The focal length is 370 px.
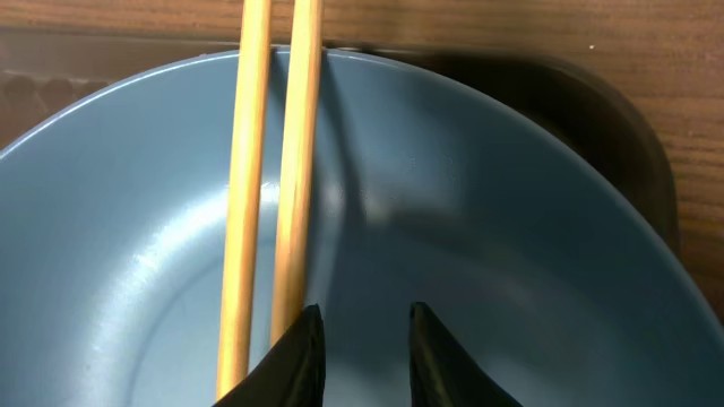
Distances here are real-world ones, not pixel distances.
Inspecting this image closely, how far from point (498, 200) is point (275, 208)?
0.07 meters

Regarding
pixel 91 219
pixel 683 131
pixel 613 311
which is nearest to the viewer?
pixel 613 311

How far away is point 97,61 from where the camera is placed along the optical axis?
0.15 metres

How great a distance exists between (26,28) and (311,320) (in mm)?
173

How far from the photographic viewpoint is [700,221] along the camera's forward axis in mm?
126

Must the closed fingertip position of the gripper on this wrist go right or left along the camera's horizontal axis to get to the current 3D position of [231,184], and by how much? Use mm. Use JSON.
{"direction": "left", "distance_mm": 31}

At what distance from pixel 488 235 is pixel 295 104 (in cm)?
6.5

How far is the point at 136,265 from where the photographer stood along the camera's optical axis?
0.12 m

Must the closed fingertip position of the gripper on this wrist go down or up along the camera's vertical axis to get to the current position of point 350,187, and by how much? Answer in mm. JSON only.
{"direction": "up", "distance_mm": 40}

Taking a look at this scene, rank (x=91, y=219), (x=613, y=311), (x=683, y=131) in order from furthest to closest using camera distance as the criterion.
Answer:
(x=683, y=131), (x=91, y=219), (x=613, y=311)

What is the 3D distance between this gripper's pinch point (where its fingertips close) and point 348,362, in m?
0.03

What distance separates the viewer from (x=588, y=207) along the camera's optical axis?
0.274 feet

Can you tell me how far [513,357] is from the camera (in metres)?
0.11

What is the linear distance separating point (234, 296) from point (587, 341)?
90 mm

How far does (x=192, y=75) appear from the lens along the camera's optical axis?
0.10m

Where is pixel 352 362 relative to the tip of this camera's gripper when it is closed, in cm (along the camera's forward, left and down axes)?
(2.6, 0.2, 1.8)

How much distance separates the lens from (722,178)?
0.422 ft

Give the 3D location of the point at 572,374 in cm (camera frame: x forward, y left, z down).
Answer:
(9.7, -5.7, 4.6)

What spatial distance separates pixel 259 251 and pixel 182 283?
1.21 inches

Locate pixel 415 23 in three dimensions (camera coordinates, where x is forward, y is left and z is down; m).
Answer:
(0.153, -0.024, -0.075)

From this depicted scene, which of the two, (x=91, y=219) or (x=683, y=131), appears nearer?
(x=91, y=219)

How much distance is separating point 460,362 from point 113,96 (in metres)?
0.11

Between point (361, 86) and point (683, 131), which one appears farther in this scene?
point (683, 131)

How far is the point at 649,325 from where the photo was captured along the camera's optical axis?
0.08m

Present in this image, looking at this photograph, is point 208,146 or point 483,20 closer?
point 208,146

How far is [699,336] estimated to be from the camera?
74 mm

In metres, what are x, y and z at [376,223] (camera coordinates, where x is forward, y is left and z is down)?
(0.123, -0.006, 0.007)
